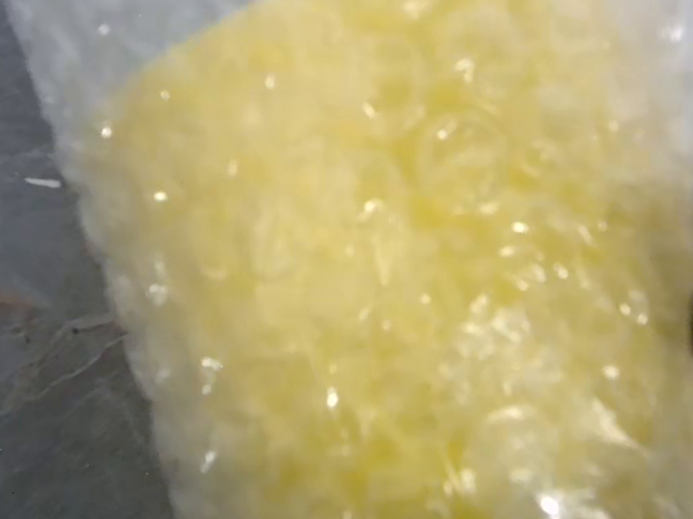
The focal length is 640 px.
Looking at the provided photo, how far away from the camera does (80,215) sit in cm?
12.0

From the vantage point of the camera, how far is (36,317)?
0.382 feet

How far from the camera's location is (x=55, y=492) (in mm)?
115

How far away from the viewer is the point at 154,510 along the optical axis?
121mm

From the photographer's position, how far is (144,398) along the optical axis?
0.122m

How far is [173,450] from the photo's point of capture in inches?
4.70

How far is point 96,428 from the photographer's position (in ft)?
0.389

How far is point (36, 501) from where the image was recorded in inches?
4.49
